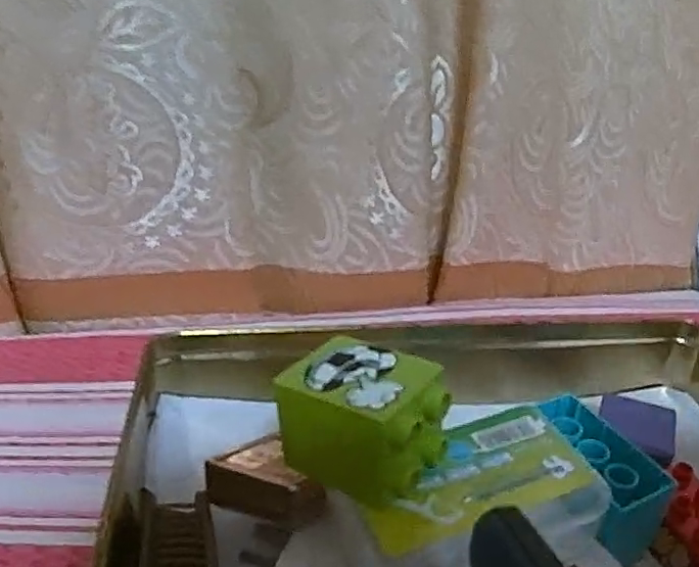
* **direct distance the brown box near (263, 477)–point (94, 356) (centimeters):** 18.8
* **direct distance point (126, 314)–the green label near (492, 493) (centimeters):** 27.8
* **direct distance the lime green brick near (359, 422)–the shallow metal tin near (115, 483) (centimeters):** 7.4
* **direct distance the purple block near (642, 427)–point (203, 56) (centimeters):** 28.9
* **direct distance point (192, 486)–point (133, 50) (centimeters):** 22.7
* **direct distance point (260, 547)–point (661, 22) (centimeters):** 41.5
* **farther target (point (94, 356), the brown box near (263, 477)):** point (94, 356)
